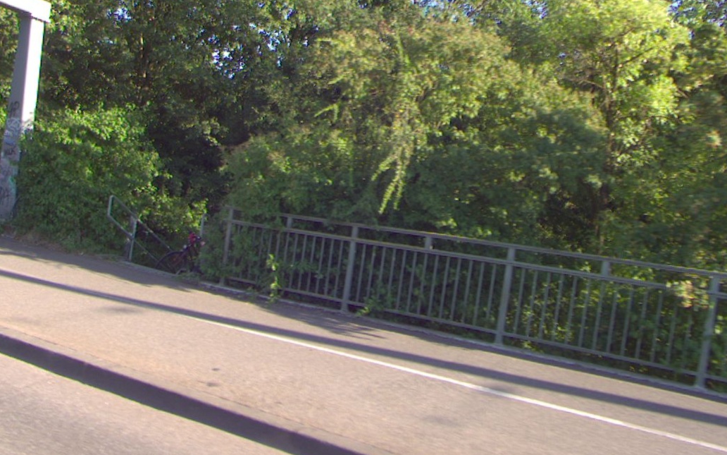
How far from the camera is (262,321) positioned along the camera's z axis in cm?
839

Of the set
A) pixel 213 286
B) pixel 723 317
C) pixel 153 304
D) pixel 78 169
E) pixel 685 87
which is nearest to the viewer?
pixel 723 317

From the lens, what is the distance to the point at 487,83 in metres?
10.3

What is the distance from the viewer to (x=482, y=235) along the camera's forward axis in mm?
8982

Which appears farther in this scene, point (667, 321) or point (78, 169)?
point (78, 169)

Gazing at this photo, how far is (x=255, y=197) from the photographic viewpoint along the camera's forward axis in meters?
10.0

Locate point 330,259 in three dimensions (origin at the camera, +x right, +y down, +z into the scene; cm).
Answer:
(-49, 46, 1014)

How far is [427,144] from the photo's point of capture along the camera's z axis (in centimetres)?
981

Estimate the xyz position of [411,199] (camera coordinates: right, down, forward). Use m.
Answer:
(0.65, -0.37, 9.59)

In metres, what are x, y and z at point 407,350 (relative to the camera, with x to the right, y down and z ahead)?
(0.47, 1.28, 7.60)

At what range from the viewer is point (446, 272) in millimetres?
9320

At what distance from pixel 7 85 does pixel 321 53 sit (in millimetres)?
9210

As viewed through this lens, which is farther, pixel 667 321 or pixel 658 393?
pixel 667 321

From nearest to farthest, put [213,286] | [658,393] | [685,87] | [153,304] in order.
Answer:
[658,393] → [153,304] → [685,87] → [213,286]

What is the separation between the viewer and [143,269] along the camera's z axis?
11712mm

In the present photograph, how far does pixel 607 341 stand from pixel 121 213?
8594mm

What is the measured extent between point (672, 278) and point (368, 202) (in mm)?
3867

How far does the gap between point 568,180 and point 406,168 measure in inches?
80.2

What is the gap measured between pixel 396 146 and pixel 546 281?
2593 mm

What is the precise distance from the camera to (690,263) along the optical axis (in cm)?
792

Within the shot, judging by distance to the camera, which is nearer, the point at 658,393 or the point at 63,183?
the point at 658,393

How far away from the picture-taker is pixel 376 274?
9.51 m

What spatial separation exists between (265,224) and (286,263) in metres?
0.65
